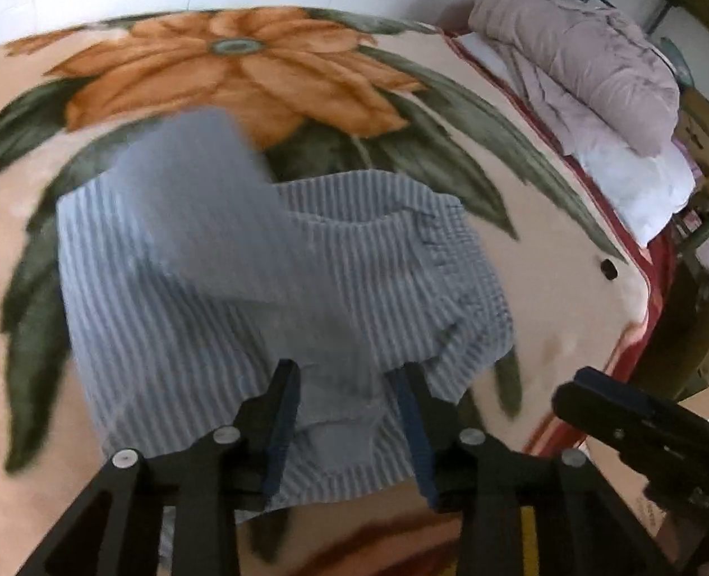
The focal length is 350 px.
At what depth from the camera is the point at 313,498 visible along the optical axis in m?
0.154

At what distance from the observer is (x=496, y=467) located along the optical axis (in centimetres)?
6.6

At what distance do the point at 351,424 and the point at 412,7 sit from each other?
0.970 m

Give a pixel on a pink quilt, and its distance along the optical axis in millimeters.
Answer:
(584, 50), 440 millimeters

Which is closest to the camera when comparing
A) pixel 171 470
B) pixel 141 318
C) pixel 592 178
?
pixel 171 470

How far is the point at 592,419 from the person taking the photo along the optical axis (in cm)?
11.6

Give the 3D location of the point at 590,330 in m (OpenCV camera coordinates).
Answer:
(0.257, 0.047, 0.308)

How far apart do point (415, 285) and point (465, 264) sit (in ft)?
0.130

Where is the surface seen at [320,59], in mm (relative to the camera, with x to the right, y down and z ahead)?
(-42, -291, 366)

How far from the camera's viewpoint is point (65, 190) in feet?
0.557

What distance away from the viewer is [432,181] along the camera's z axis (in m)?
0.304

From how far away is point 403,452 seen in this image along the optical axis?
0.166 metres

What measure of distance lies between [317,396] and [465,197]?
0.243 m

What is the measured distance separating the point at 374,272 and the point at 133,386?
149 mm

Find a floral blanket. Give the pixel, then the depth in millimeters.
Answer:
(556,303), 297 millimeters

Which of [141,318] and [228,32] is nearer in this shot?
[141,318]

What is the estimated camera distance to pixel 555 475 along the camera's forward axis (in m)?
0.062

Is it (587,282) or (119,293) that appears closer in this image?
(119,293)

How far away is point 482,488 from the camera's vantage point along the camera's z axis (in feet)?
0.195
